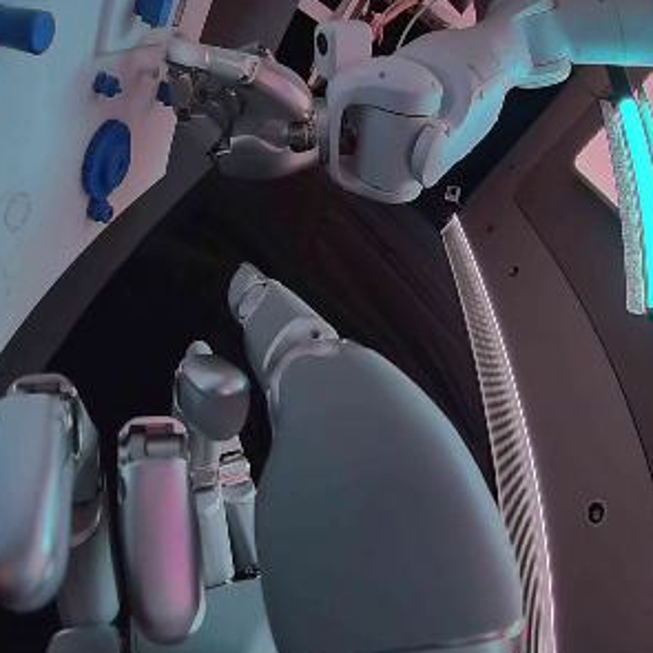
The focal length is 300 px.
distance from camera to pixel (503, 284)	6.5 ft
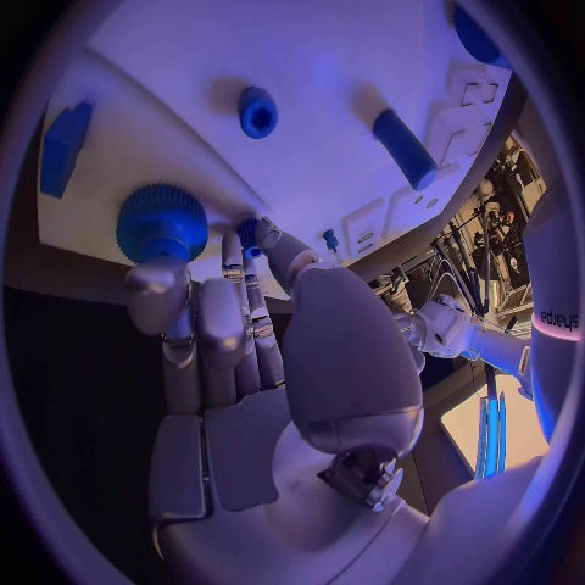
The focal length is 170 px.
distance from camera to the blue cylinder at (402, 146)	0.2 ft
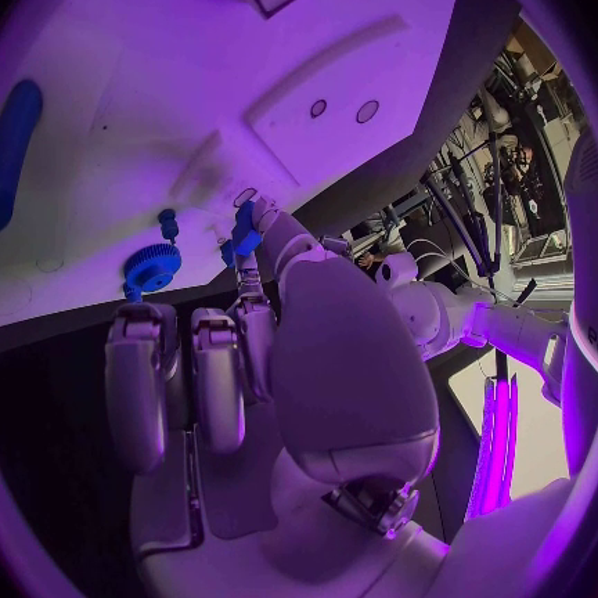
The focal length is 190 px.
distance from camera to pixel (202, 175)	0.3 ft
